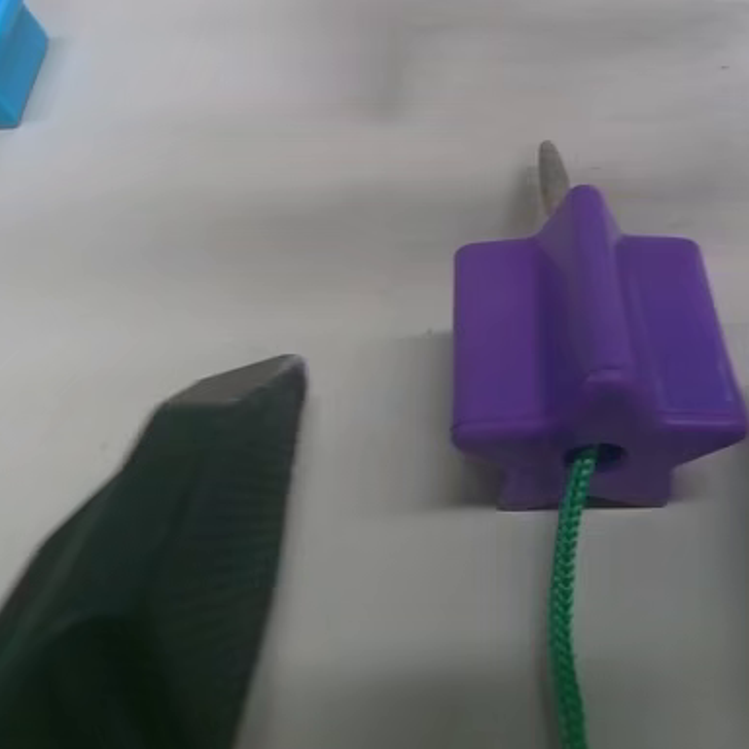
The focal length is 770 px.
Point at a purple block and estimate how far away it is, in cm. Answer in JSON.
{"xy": [588, 345], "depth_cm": 7.8}
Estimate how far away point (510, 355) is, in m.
0.087
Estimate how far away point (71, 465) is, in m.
0.105
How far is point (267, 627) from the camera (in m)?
0.090
